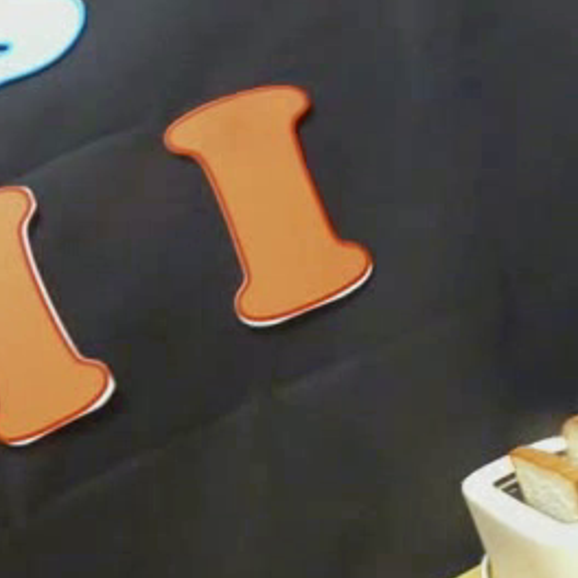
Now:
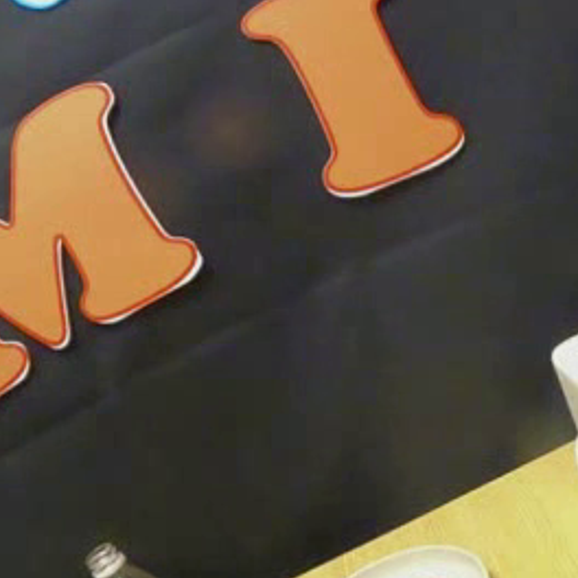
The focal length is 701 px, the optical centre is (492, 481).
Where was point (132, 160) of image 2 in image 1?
[49, 274]
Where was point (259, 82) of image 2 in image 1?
[177, 199]
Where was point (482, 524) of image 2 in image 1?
out of view
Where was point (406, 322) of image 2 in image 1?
[310, 450]
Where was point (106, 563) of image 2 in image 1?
out of view
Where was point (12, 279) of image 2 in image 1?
out of view
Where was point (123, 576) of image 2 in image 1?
out of view
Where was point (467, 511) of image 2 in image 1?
out of view
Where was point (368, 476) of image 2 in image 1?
out of view
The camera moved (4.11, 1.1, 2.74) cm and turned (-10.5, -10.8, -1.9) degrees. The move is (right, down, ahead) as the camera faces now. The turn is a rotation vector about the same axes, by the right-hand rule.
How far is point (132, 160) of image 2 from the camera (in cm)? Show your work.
In image 1: (49, 274)
Lens distortion: too large to triangulate
Depth ~ 60.6 cm
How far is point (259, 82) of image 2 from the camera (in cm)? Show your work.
In image 1: (177, 199)
Lens distortion: too large to triangulate
Depth ~ 60.2 cm
